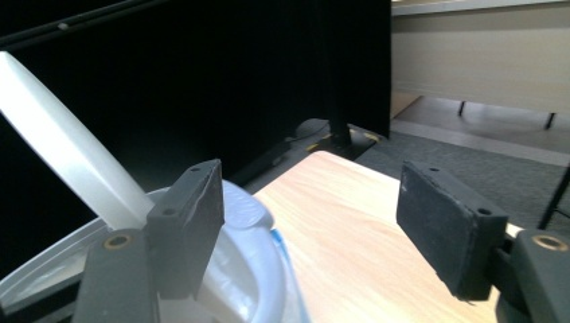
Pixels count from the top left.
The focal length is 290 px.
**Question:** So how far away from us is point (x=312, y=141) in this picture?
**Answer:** About 1928 mm.

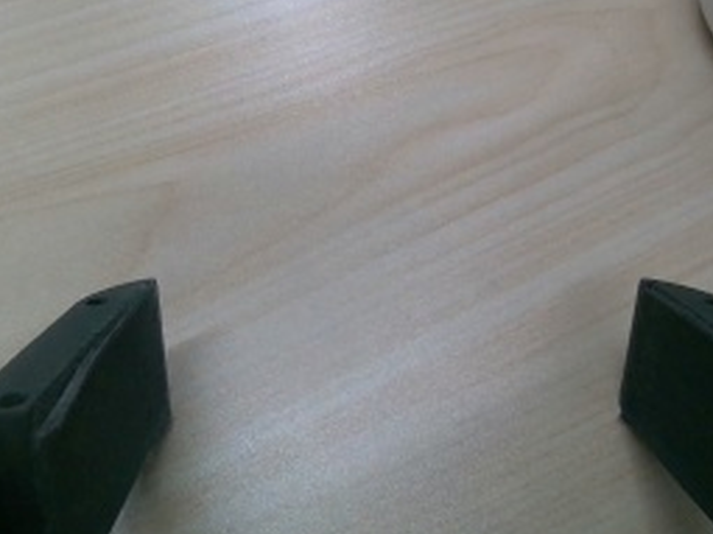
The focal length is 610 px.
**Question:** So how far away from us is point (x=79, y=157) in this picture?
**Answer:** About 138 mm.

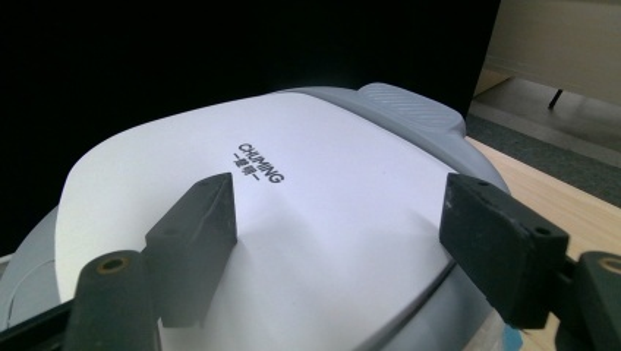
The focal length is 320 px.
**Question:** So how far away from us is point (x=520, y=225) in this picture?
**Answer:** About 69 mm.

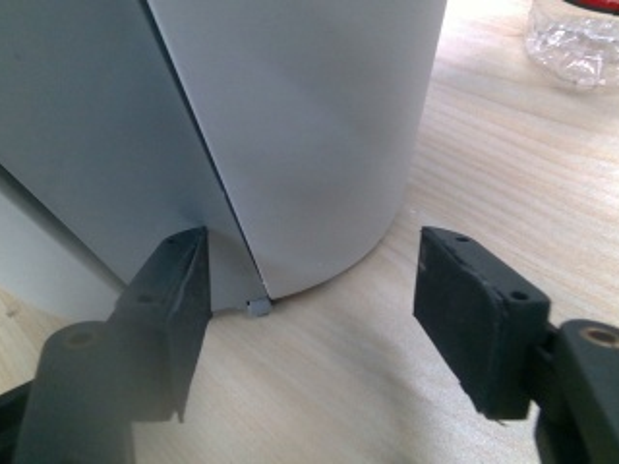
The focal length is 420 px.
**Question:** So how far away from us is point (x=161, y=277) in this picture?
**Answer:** About 75 mm.

